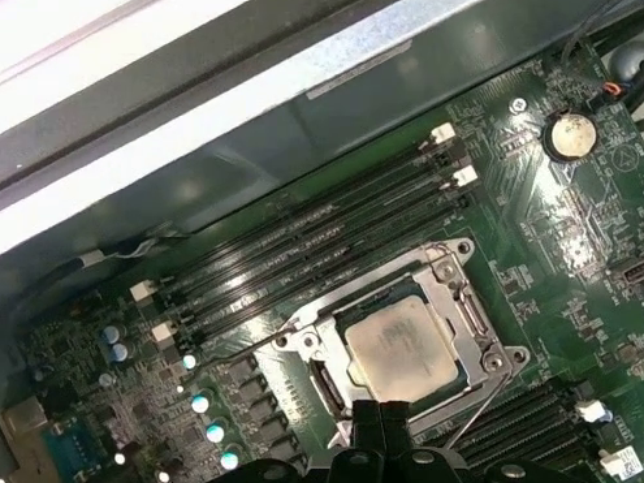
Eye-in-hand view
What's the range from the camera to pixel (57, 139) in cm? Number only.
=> 9.1
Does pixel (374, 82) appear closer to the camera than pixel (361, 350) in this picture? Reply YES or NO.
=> YES
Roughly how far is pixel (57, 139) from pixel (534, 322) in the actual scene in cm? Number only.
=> 20.8
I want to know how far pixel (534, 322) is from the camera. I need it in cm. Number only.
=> 23.2
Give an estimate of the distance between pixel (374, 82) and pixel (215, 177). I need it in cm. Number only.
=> 6.3
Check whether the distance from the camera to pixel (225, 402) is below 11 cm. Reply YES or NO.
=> NO
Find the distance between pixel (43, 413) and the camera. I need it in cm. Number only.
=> 22.4
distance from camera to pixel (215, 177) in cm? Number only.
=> 17.7
